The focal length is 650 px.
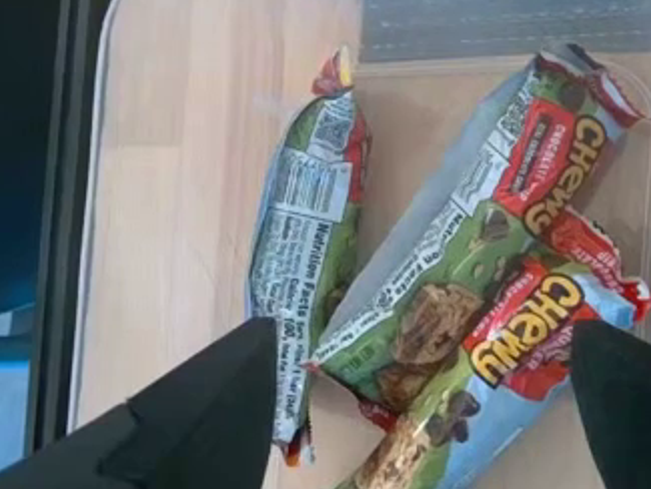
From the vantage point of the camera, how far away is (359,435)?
202 mm

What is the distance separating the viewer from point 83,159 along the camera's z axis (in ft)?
0.929

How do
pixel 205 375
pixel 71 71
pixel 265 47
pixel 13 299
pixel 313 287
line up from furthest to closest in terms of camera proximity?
1. pixel 13 299
2. pixel 71 71
3. pixel 265 47
4. pixel 313 287
5. pixel 205 375

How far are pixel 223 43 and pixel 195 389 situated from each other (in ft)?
0.658

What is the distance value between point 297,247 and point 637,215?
0.096m

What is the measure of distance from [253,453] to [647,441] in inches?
2.04

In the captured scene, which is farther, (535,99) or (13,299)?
(13,299)

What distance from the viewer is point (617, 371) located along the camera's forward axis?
3.56 inches

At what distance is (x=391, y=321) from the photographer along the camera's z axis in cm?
17.6

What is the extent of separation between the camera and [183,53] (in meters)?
0.263

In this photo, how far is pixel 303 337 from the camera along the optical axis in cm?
18.8

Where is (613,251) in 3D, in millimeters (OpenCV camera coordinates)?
(72, 2, 159)

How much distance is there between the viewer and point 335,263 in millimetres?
194

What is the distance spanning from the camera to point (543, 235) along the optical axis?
0.536 feet

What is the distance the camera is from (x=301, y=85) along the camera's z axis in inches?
9.14

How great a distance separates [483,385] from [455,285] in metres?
0.026

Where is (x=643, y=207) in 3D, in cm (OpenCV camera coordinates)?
(8.6, -1.0, 17.0)

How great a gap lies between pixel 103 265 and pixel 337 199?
0.434ft

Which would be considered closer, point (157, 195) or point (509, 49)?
point (509, 49)

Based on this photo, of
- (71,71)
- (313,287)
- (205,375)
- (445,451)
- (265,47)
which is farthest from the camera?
(71,71)

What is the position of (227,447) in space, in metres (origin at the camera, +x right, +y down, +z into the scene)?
(-0.011, 0.023, 0.076)

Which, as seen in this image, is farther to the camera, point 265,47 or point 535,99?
point 265,47

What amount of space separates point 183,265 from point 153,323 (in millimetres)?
27
